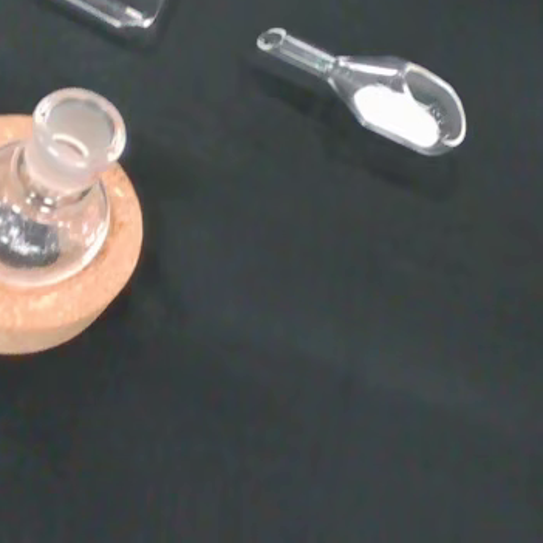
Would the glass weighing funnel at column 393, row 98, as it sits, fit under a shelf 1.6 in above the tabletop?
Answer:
yep
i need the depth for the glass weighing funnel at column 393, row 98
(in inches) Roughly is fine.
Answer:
17 in
